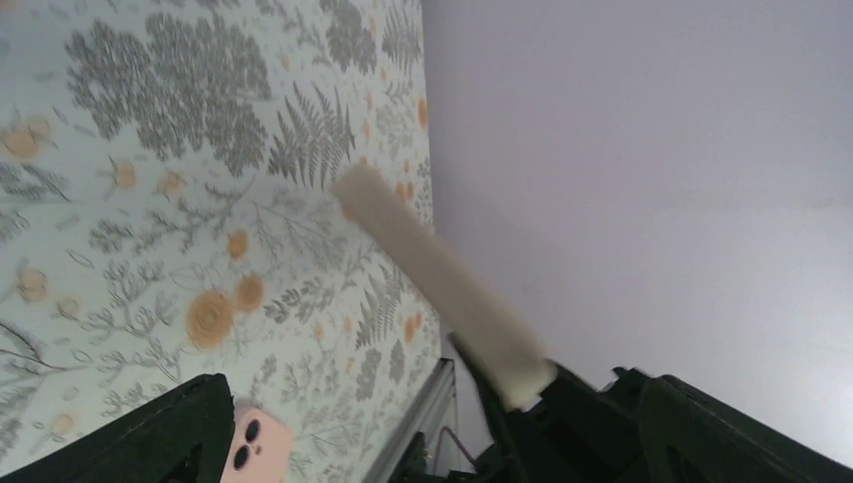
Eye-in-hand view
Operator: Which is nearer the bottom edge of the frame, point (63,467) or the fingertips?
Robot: point (63,467)
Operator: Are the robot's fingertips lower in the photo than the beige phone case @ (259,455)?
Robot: no
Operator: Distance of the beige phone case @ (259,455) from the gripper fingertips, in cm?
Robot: about 29.3 centimetres
